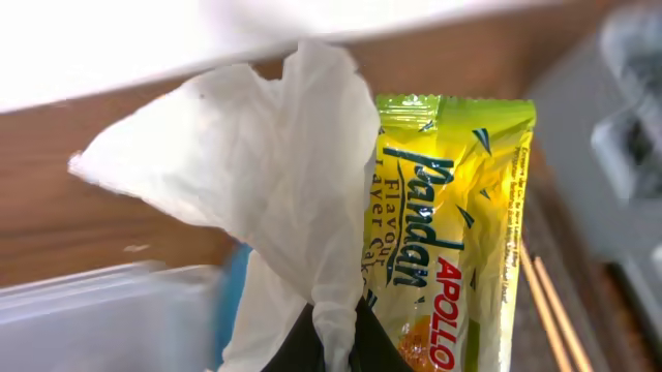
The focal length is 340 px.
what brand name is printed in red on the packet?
APOLLO
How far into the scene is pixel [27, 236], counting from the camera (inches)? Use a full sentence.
From where the picture was taken, pixel [27, 236] is about 12.2 inches away.
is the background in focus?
No, it's quite blurry
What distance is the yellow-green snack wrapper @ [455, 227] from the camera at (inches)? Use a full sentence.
From the viewpoint of this photo, the yellow-green snack wrapper @ [455, 227] is 4.3 inches away.
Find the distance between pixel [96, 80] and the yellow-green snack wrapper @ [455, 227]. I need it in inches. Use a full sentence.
The vector from pixel [96, 80] to the yellow-green snack wrapper @ [455, 227] has a length of 14.8 inches.
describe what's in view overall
Close-up of a crumpled white tissue and a branded snack packet side by side, with dark gripper tips at the bottom edge. Behind them is a blurred brown surface with a white object at lower left, a bit of blue, a grey object on the right and a couple of thin tan sticks.
